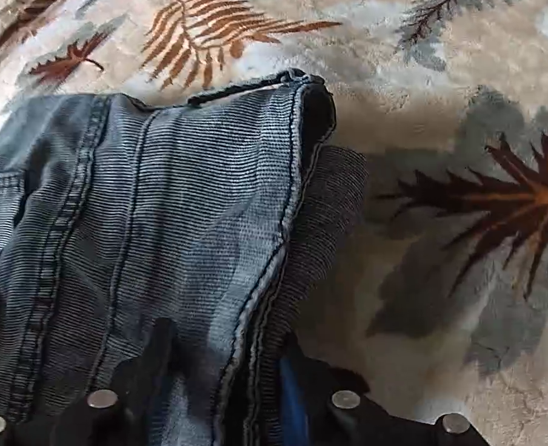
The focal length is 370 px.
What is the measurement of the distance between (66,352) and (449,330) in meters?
0.152

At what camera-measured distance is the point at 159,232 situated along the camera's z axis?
0.132 m

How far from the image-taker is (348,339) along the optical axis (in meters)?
0.145

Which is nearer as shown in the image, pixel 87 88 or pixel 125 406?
pixel 125 406

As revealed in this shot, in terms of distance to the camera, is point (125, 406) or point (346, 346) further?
point (346, 346)

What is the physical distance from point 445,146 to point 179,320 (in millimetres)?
149

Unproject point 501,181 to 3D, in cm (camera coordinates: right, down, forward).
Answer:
(11.2, -2.0, 15.8)

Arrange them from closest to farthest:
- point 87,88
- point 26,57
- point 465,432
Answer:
point 465,432
point 87,88
point 26,57

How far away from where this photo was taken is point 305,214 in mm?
124

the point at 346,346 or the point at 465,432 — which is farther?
the point at 346,346

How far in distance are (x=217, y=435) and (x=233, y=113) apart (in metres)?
0.112

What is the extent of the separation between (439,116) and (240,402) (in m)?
0.167

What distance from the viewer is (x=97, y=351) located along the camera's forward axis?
0.122 meters

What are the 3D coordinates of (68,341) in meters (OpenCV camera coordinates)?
(-0.078, 0.046, 0.122)

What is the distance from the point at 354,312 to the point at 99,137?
0.455 ft

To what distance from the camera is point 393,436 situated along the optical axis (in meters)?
0.066

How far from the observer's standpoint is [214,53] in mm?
233

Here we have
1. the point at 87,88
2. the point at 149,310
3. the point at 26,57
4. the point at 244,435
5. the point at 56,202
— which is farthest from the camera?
the point at 26,57

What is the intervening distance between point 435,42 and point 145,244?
0.210 m

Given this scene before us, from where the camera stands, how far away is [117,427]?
2.60 inches

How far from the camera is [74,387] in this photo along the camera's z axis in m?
0.115

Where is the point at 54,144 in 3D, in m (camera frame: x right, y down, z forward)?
(-0.109, -0.041, 0.162)

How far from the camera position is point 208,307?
0.114 meters
